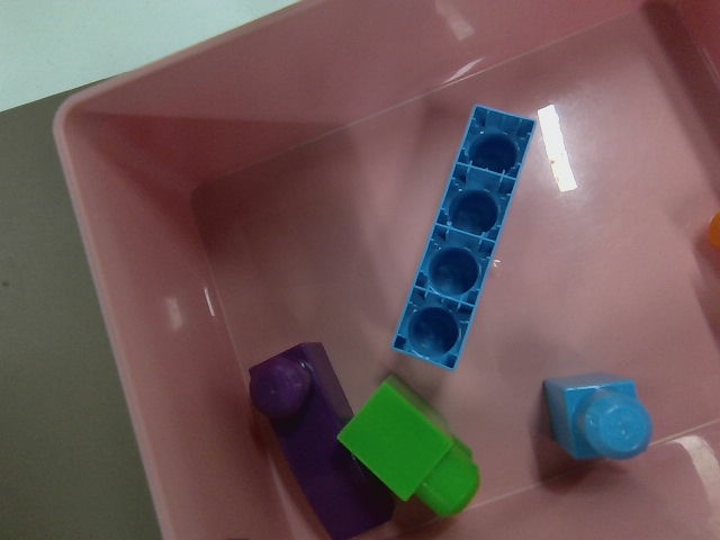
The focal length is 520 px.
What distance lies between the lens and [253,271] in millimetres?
300

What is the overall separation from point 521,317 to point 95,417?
0.249 metres

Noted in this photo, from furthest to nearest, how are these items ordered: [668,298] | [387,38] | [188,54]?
1. [668,298]
2. [387,38]
3. [188,54]

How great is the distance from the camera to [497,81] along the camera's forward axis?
0.298 metres

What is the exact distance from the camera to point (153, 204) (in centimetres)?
26.8

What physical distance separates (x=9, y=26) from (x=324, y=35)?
42.2 cm

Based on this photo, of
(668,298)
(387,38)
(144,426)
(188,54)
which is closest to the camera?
(144,426)

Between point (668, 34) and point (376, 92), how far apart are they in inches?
6.59

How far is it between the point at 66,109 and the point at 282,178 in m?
0.119

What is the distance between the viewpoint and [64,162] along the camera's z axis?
0.702 ft

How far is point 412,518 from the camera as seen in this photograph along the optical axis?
0.880 feet

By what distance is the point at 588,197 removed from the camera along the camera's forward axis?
28.2 centimetres

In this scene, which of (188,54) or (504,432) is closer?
(188,54)

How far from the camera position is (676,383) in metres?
0.262

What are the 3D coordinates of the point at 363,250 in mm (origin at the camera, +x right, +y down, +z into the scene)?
(1, -10, 294)

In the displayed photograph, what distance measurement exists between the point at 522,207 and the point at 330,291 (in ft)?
0.381

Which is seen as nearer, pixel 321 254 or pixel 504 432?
pixel 504 432

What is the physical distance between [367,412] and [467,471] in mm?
48

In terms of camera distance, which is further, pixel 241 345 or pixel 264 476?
pixel 241 345

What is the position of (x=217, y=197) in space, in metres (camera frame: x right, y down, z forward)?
(-0.086, -0.042, 0.310)

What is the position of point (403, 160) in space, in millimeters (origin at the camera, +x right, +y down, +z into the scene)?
(24, -62, 299)

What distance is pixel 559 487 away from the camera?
10.16 inches

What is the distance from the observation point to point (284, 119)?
0.923 feet
